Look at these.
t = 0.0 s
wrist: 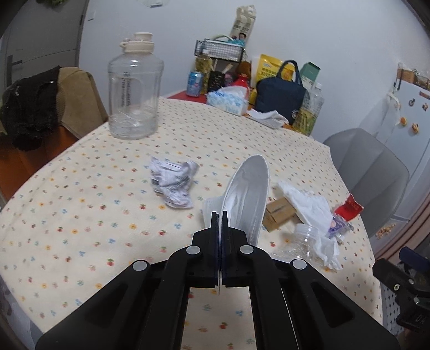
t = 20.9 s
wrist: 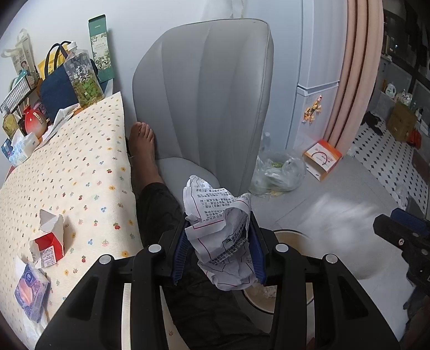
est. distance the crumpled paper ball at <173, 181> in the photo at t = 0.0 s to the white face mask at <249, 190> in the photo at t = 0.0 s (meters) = 0.112
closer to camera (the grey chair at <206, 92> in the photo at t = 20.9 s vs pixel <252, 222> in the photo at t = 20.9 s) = pixel <252, 222> in the photo at t = 20.9 s
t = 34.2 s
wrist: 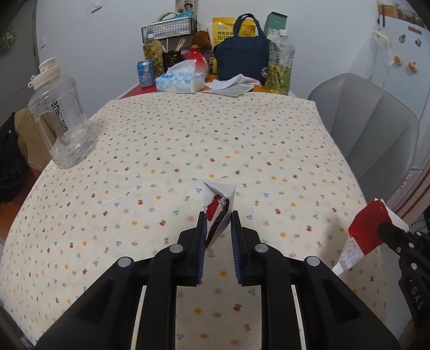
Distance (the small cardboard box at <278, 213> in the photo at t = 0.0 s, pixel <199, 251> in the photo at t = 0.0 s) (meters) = 0.167
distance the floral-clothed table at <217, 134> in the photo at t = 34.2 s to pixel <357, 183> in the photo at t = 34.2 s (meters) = 0.284
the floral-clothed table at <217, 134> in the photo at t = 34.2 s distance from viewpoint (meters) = 0.318
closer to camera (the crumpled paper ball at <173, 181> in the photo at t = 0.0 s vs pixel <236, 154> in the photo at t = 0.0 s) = crumpled paper ball at <173, 181> in the photo at t = 0.0 s
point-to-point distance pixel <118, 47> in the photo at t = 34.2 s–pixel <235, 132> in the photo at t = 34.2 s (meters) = 1.016
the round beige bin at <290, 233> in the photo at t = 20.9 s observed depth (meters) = 0.438
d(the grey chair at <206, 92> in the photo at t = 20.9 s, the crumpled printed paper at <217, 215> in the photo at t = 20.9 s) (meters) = 0.393
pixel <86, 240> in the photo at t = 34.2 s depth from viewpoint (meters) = 0.166
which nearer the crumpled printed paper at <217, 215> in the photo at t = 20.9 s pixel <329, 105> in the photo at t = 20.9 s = crumpled printed paper at <217, 215> in the photo at t = 20.9 s
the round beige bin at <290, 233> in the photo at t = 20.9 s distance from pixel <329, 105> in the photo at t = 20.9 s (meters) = 0.914
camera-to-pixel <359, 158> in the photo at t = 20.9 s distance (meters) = 1.085
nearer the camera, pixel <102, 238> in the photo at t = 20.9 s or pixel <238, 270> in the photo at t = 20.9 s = pixel <238, 270> in the photo at t = 20.9 s
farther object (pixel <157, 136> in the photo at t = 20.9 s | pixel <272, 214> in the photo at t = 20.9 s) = pixel <272, 214> in the photo at t = 20.9 s
